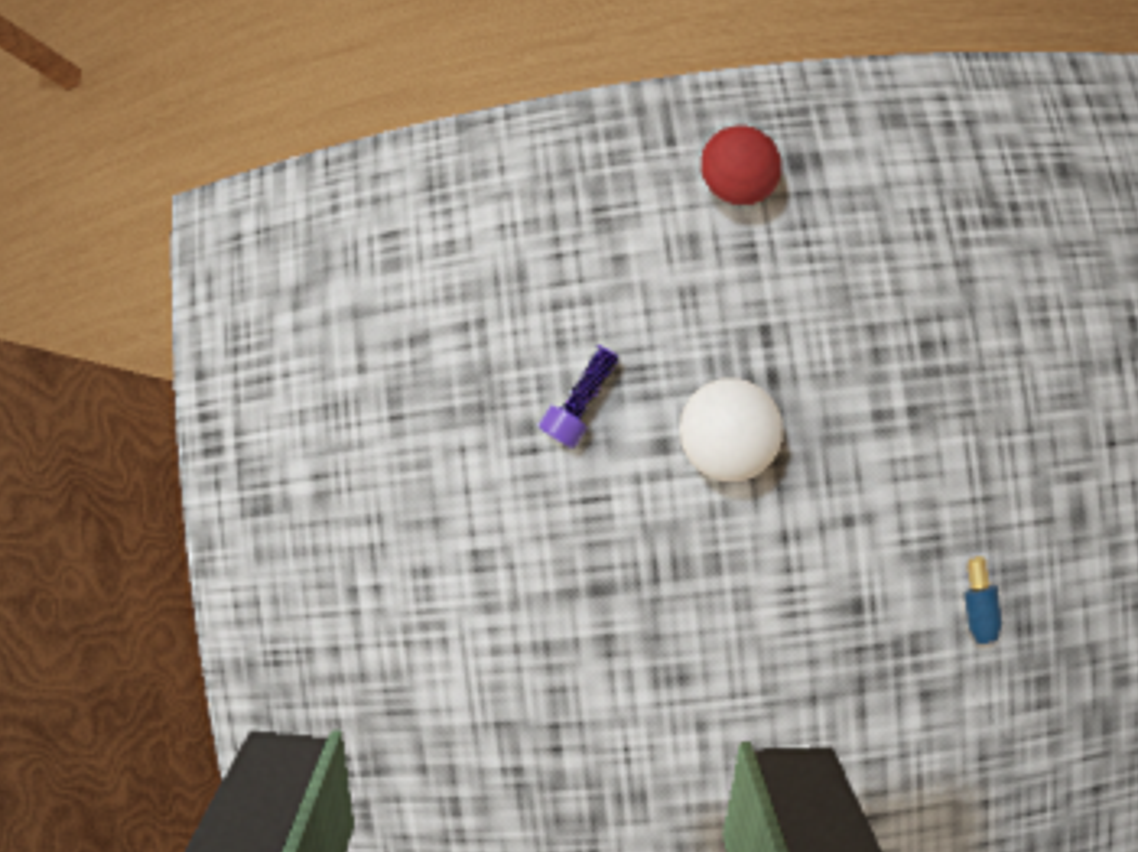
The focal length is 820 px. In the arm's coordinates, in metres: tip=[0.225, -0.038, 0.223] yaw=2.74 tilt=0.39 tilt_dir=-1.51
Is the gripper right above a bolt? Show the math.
Bolt: pixel (577, 404)
Spot straight below the gripper: (650, 594)
Error right in the image ~ -0.032 m
Error up in the image ~ 0.080 m
Image right, in the arm's axes = (cos(yaw), sin(yaw)) = (cos(2.74), sin(2.74)) = (-0.920, 0.391)
Image up, in the arm's axes = (-sin(yaw), cos(yaw)) = (-0.391, -0.920)
Move = error right * image right + error up * image up = -0.032 * (-0.920, 0.391) + 0.080 * (-0.391, -0.920) = (-0.002, -0.086) m
Goal = tip + move = (0.225, -0.038) + (-0.002, -0.086) = (0.223, -0.124) m
Length of the move = sqrt((-0.002)**2 + (-0.086)**2) = 0.086 m
Lined up (within 0.02 m)? 0.086 >= 0.02, so no
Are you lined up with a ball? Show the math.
Ball: pixel (729, 430)
Spot straight below the gripper: (650, 594)
Error right in the image ~ 0.031 m
Error up in the image ~ 0.068 m
Image right, in the arm's axes = (cos(yaw), sin(yaw)) = (cos(2.74), sin(2.74)) = (-0.920, 0.391)
Image up, in the arm's axes = (-sin(yaw), cos(yaw)) = (-0.391, -0.920)
Move = error right * image right + error up * image up = 0.031 * (-0.920, 0.391) + 0.068 * (-0.391, -0.920) = (-0.055, -0.050) m
Goal = tip + move = (0.225, -0.038) + (-0.055, -0.050) = (0.170, -0.088) m
Length of the move = sqrt((-0.055)**2 + (-0.050)**2) = 0.074 m
Lined up (within 0.02 m)? 0.074 >= 0.02, so no
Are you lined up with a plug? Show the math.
Plug: pixel (983, 603)
Spot straight below the gripper: (650, 594)
Error right in the image ~ 0.143 m
Error up in the image ~ 0.001 m
Image right, in the arm's axes = (cos(yaw), sin(yaw)) = (cos(2.74), sin(2.74)) = (-0.920, 0.391)
Image up, in the arm's axes = (-sin(yaw), cos(yaw)) = (-0.391, -0.920)
Move = error right * image right + error up * image up = 0.143 * (-0.920, 0.391) + 0.001 * (-0.391, -0.920) = (-0.132, 0.055) m
Goal = tip + move = (0.225, -0.038) + (-0.132, 0.055) = (0.093, 0.017) m
Length of the move = sqrt((-0.132)**2 + 0.055**2) = 0.143 m
Lined up (within 0.02 m)? 0.143 >= 0.02, so no
